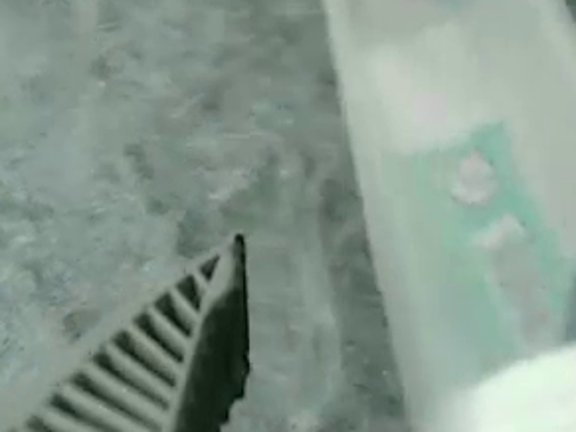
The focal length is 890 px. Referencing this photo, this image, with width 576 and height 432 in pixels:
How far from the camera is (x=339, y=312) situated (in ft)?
0.931

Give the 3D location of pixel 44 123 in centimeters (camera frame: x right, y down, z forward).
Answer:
(-7.3, -2.8, 27.4)

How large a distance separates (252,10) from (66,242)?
9.1cm

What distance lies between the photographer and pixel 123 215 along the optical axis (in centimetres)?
27.8

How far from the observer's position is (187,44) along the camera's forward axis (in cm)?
27.3

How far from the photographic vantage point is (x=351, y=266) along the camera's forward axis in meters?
0.283

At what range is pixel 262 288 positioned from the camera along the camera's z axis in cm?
28.2

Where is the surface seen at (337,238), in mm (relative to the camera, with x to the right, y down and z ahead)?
(16, 7, 282)

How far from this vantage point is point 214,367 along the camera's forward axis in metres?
0.113

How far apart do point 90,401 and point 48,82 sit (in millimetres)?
190

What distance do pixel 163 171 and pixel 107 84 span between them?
0.031 m

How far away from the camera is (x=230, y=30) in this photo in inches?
10.76

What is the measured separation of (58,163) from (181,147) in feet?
0.121

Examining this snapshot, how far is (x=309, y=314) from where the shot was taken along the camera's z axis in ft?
0.930
